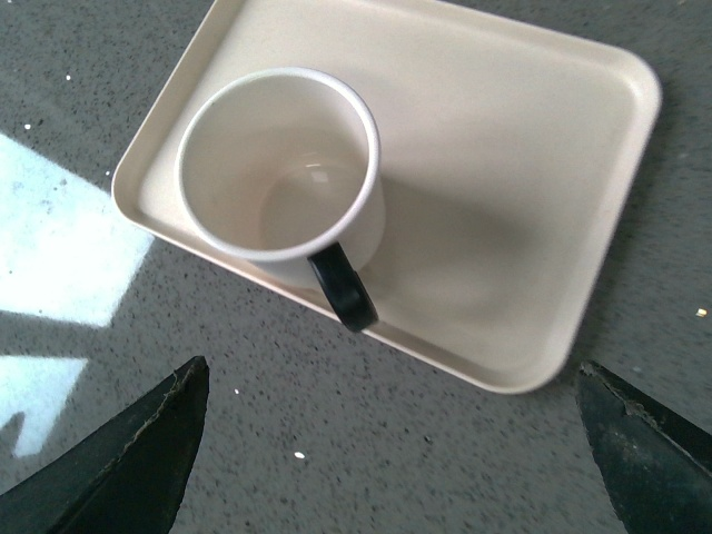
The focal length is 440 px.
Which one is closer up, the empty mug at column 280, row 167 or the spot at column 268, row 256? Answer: spot at column 268, row 256
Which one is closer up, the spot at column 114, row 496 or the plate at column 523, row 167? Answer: spot at column 114, row 496
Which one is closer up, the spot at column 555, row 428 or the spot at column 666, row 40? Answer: spot at column 555, row 428
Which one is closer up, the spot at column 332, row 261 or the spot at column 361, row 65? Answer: spot at column 332, row 261
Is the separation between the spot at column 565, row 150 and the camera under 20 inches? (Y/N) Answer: Y
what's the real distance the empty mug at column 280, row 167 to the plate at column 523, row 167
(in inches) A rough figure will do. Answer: 6
